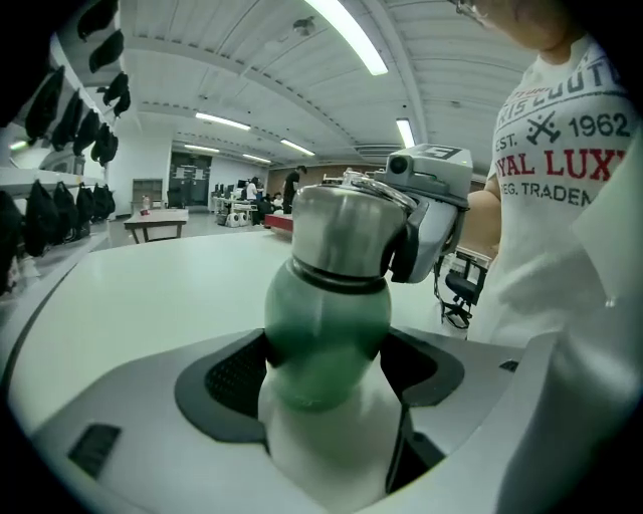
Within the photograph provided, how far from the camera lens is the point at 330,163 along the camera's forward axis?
448.3 cm

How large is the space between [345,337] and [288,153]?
574.0 centimetres

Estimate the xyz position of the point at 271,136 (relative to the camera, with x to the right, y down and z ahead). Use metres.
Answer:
(-1.449, -3.359, 3.489)

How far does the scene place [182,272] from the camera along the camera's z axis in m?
0.208

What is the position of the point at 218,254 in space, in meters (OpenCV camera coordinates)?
(-0.236, -0.002, 0.302)

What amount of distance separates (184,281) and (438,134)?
13.116 ft

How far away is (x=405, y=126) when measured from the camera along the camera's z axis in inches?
72.38

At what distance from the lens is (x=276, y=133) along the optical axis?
340.5cm

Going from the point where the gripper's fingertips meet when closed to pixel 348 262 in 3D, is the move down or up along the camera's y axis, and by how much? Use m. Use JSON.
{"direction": "up", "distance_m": 0.050}

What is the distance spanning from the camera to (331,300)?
71 mm

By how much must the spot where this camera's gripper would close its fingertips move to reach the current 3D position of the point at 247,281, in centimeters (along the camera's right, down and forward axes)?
(-13.1, -1.1, 12.1)

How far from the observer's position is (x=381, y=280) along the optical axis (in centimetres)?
8.2

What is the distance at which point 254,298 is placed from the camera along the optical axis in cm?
19.5

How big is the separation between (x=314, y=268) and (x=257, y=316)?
0.446 feet

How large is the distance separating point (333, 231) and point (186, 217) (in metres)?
1.846

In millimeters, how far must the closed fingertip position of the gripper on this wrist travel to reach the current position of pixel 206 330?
136

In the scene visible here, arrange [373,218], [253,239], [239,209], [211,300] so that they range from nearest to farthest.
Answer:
[373,218]
[211,300]
[253,239]
[239,209]

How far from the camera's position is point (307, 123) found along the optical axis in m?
2.840

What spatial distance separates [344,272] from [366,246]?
0.016m

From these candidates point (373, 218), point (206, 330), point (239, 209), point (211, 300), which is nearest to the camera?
point (373, 218)

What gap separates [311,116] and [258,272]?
3.734 metres

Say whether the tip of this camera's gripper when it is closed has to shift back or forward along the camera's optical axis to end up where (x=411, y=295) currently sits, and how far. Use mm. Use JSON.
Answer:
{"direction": "forward", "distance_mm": 166}

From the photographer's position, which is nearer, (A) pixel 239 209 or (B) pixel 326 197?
(B) pixel 326 197

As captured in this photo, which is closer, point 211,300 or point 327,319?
point 327,319

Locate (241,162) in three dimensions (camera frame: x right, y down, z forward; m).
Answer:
(-2.847, -3.258, 4.423)

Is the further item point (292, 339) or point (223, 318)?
point (223, 318)

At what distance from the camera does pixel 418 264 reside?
0.061 meters
